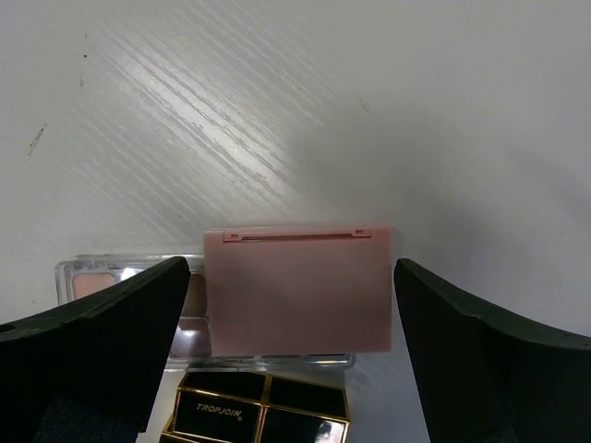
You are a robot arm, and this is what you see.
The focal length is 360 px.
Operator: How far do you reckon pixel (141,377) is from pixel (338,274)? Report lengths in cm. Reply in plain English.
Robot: Estimated: 7.5 centimetres.
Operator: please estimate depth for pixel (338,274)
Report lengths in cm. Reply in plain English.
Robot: Close to 14.1 centimetres.
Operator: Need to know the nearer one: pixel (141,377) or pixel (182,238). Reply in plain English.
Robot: Pixel (141,377), by the look of it.
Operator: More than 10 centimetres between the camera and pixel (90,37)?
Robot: yep
